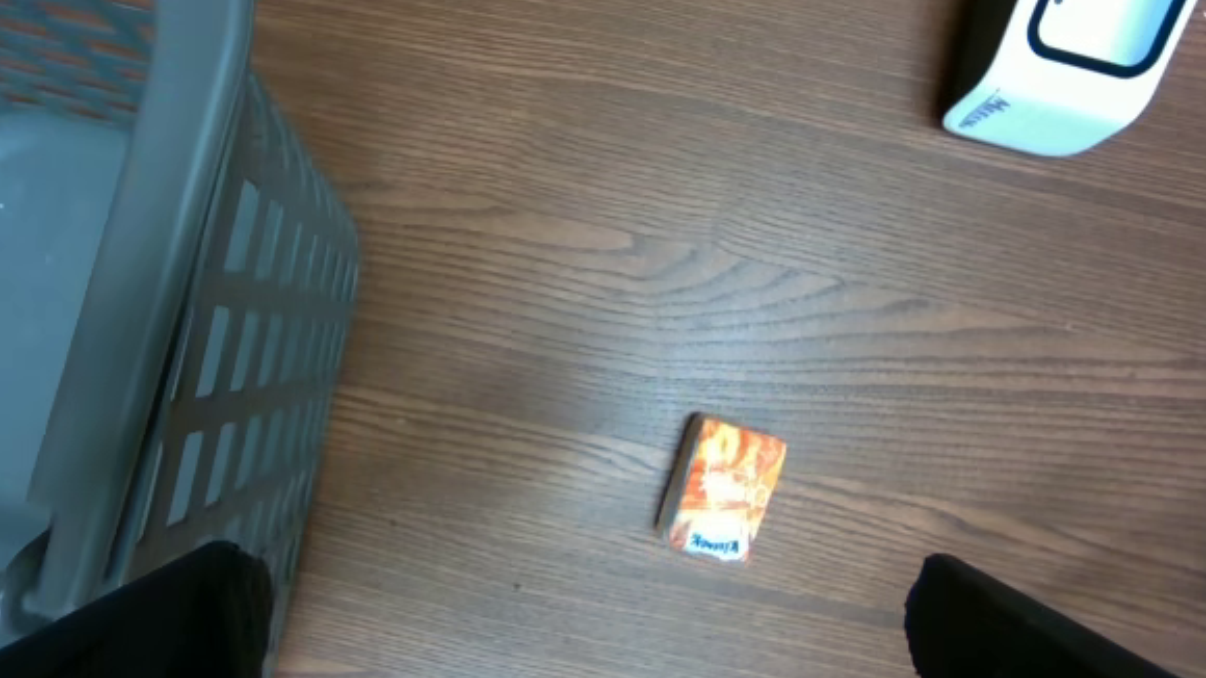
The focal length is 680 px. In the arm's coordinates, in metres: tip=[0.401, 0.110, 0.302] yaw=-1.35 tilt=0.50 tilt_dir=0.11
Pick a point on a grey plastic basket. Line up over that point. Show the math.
Grey plastic basket: pixel (136, 236)
Spot straight below the gripper: (547, 424)
Offset right in the picture ≈ -0.075 m
Offset up in the picture ≈ 0.054 m
Picture right, in the arm's axes = (cos(yaw), sin(yaw)) = (cos(-1.35), sin(-1.35)) = (0.219, -0.976)
Picture up, in the arm's axes = (-sin(yaw), cos(yaw)) = (0.976, 0.219)
Move = offset right × picture right + offset up × picture up = -0.075 × (0.219, -0.976) + 0.054 × (0.976, 0.219) = (0.036, 0.085) m
Target = tip + move = (0.401, 0.110) + (0.036, 0.085) = (0.437, 0.195) m
Distance to move = √(0.036² + 0.085²) = 0.092 m
Lined up already (within 0.02 m)? 0.092 ≥ 0.02, so no
